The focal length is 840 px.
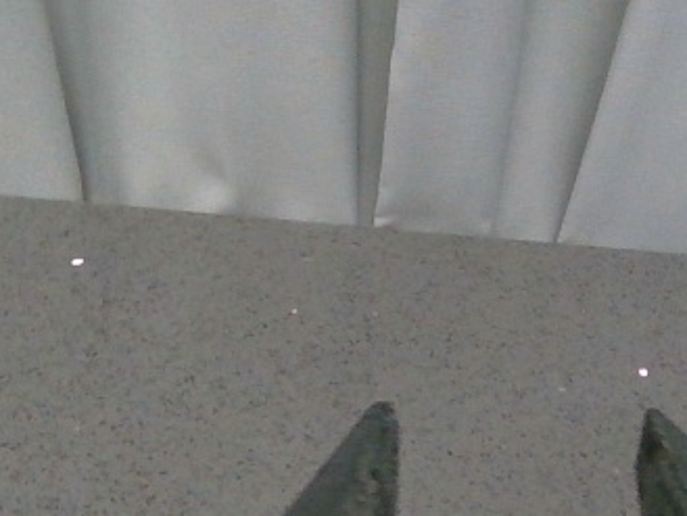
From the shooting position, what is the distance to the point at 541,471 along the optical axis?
1.301ft

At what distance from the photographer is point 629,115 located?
0.488 meters

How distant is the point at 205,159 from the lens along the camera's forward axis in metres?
0.554

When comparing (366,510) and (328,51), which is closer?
(366,510)

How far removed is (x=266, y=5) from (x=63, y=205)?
0.200 metres

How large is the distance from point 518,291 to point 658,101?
0.465 ft

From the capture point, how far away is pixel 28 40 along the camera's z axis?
51.4 centimetres

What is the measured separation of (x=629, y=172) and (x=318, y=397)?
0.246 meters

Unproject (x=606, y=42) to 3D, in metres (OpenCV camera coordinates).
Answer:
(0.156, -0.128, 0.483)

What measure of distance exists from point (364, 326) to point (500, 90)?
0.532 feet

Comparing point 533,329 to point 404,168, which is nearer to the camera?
point 533,329

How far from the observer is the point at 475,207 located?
550mm

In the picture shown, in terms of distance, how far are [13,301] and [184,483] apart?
0.172 m

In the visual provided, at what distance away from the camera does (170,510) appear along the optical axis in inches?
14.68

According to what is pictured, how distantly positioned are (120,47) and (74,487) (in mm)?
266

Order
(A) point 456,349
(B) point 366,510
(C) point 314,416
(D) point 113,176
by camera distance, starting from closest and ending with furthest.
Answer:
1. (B) point 366,510
2. (C) point 314,416
3. (A) point 456,349
4. (D) point 113,176

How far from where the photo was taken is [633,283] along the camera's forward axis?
1.727 ft

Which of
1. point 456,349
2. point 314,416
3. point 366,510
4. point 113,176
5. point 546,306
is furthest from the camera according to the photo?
point 113,176

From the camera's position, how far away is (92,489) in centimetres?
38.1

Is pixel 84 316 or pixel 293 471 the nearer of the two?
pixel 293 471

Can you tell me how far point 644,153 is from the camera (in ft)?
1.660

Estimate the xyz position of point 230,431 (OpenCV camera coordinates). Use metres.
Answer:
(-0.054, 0.085, 0.412)

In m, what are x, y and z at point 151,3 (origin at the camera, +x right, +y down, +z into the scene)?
(-0.110, -0.147, 0.497)
